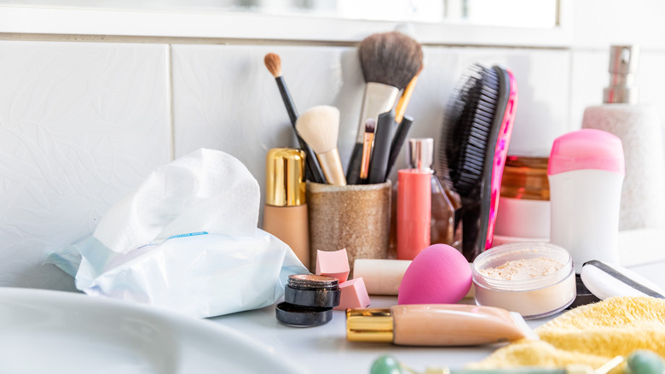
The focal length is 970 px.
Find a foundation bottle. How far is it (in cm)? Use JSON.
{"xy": [435, 324], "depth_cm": 64.8}
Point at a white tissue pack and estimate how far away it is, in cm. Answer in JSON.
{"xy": [186, 242], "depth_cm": 72.5}
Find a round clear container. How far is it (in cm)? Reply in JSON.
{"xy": [529, 289], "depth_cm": 71.0}
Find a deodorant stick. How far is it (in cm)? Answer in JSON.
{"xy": [586, 194], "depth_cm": 80.5}
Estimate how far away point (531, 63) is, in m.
0.99
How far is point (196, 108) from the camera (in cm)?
83.0
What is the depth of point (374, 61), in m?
0.86
